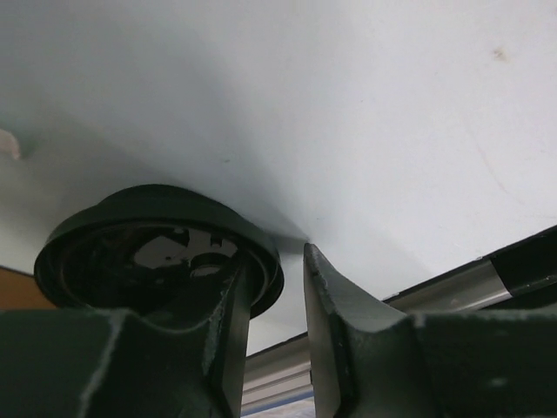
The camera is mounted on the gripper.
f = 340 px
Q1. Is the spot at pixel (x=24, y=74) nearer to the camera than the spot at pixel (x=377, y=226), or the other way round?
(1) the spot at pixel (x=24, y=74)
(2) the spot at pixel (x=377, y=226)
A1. (1)

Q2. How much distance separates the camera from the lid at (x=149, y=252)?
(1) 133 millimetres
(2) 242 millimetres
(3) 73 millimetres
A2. (1)

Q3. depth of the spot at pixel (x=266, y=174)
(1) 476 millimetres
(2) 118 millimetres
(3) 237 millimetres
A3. (2)

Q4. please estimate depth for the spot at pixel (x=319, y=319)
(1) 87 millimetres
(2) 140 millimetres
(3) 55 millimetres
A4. (1)

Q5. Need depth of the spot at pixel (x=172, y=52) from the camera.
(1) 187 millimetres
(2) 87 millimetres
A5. (2)

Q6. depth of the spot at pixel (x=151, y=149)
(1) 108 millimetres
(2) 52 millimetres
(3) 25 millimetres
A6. (1)

